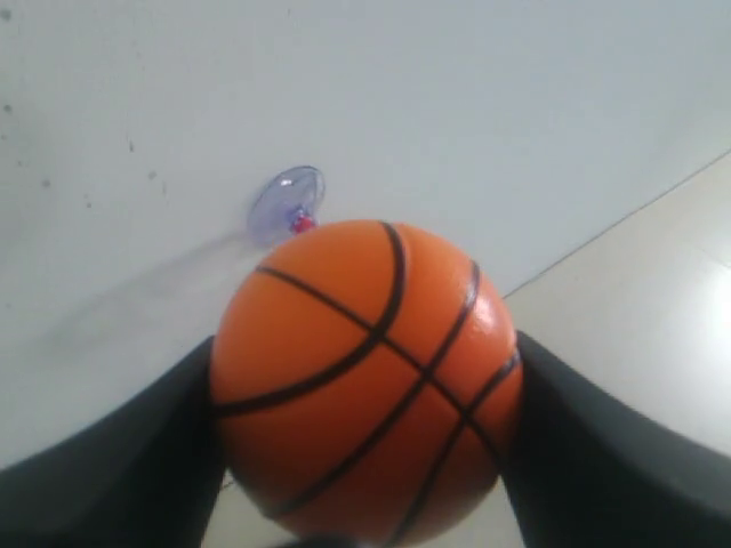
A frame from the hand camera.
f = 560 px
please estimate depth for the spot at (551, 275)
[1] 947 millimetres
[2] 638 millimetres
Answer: [2] 638 millimetres
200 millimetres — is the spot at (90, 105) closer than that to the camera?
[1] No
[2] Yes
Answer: [2] Yes
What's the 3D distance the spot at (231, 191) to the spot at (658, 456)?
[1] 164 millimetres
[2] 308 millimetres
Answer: [1] 164 millimetres
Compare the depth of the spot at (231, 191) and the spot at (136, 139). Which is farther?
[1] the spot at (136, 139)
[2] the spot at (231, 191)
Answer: [2] the spot at (231, 191)
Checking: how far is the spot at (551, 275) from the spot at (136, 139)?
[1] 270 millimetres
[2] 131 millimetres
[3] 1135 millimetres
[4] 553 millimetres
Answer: [4] 553 millimetres
